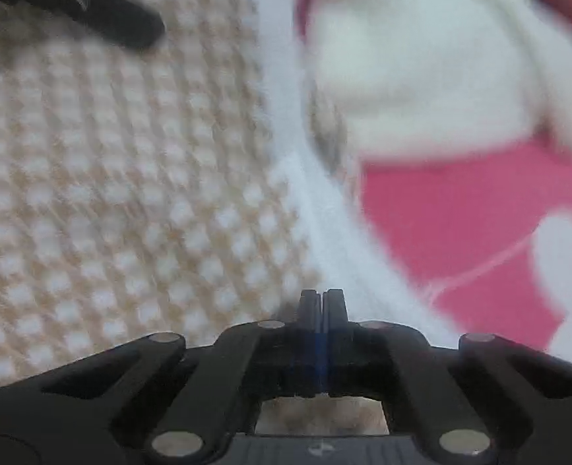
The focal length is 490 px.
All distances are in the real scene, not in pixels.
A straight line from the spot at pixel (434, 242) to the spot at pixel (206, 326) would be 17 centimetres long.
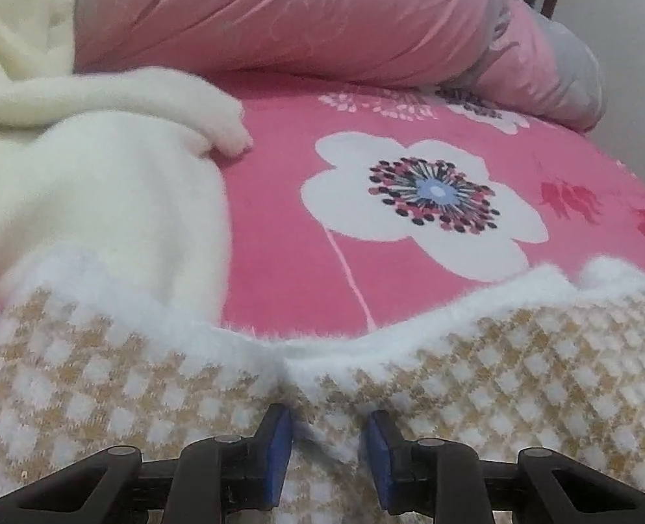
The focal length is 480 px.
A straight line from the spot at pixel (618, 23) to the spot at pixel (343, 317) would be 183 centimetres long.
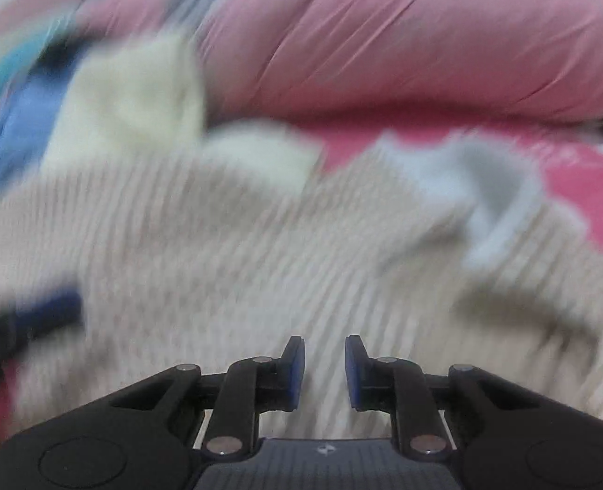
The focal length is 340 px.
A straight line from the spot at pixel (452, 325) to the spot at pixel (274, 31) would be 33 centimetres long.
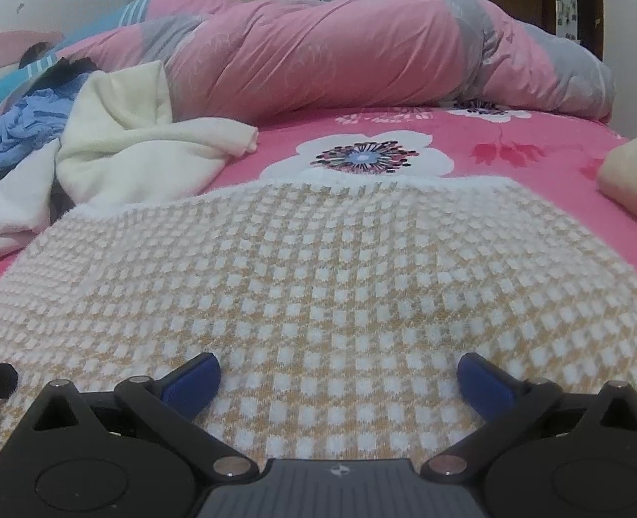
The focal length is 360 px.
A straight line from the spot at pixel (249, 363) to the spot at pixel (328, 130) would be 51 centimetres long.
